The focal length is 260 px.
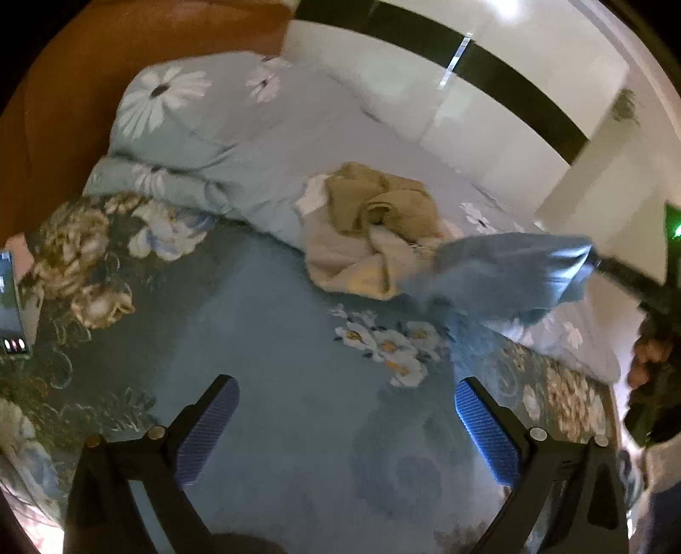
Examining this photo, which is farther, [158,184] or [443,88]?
[443,88]

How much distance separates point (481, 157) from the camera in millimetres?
1047

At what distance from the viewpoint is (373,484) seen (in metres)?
0.272

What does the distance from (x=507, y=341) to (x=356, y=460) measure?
463 mm

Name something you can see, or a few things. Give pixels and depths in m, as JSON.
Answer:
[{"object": "bed", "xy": [277, 324], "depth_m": 0.362}, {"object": "olive-brown garment", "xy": [383, 200], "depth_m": 0.439}, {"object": "folded pale blue daisy-print quilt", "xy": [221, 141], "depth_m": 0.366}]

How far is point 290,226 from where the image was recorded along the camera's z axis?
1.331ft

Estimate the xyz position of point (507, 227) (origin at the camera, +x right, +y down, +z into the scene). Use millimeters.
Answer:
(668, -297, 895)

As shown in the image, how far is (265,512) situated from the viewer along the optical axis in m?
0.213

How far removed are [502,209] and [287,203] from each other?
1.108m

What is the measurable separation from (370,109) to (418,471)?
1.351 metres

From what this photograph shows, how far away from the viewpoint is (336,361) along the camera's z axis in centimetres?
36.1

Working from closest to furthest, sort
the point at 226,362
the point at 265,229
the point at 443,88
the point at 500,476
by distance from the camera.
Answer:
the point at 500,476 → the point at 226,362 → the point at 265,229 → the point at 443,88

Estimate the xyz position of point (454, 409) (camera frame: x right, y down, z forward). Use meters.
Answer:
(0.184, 0.179, 0.381)

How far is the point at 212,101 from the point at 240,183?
0.778 ft

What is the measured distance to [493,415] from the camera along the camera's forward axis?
7.9 centimetres

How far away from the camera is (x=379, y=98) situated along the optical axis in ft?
3.151

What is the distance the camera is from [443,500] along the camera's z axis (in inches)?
11.01

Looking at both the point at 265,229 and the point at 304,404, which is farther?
the point at 265,229
